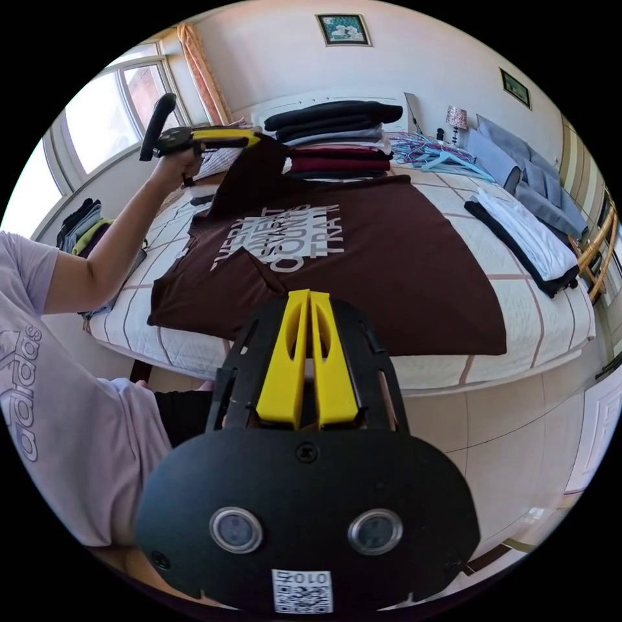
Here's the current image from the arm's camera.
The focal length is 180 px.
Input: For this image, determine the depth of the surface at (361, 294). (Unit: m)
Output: 0.310 m.
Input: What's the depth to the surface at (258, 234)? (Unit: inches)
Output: 17.6 in.
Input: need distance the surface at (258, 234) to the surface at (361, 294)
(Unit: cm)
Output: 31.9 cm.
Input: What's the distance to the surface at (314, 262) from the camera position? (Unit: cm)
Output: 35.8 cm.
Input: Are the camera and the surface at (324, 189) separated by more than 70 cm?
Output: No.
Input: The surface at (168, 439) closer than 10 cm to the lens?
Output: No.
